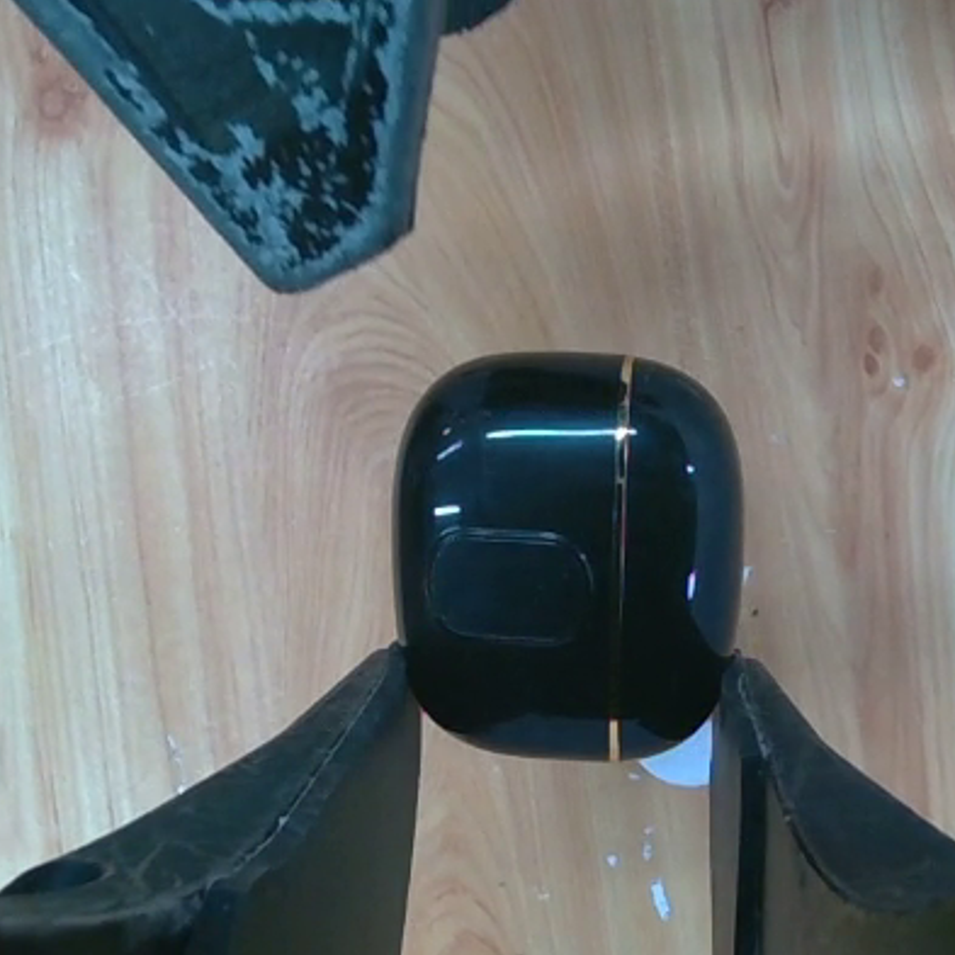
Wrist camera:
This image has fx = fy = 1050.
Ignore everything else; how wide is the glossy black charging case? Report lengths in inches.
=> About 1.7 inches
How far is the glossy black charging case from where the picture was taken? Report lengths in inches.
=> About 4.9 inches
